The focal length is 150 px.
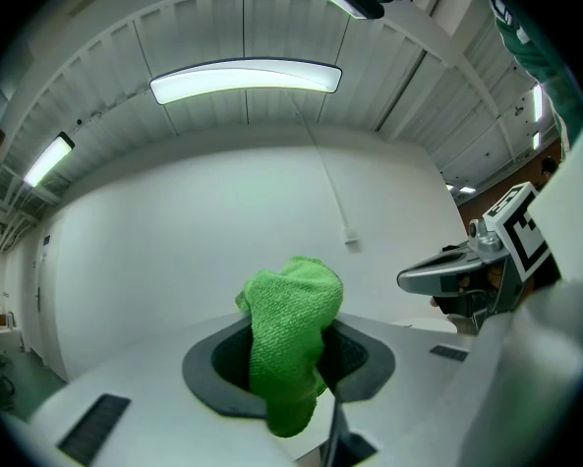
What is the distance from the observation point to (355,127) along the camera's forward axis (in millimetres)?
1363

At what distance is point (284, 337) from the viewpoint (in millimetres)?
71

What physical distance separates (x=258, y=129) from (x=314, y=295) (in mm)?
1449

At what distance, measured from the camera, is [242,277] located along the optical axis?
74.8 centimetres

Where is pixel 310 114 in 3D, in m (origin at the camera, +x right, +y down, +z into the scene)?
(0.186, -1.129, 1.192)

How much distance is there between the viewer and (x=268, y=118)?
3.809 feet

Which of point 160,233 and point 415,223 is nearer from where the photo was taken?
point 160,233

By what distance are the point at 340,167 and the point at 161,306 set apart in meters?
1.55

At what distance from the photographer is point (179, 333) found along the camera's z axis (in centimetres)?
5.8

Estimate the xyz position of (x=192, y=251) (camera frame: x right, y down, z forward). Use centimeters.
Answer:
(-56.7, 10.0, 74.5)

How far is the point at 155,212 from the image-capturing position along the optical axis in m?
0.77

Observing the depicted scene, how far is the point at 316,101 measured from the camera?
1069 millimetres

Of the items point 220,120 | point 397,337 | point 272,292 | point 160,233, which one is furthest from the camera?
point 220,120

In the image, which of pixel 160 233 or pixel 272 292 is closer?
pixel 272 292

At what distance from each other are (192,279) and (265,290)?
2.731 ft

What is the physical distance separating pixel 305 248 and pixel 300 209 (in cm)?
24.8

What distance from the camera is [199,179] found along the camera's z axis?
0.89 meters

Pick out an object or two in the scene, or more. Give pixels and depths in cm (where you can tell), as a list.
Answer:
- cable [336, 198]
- white wall [166, 253]: 71.3 cm
- ribbed ceiling [264, 28]
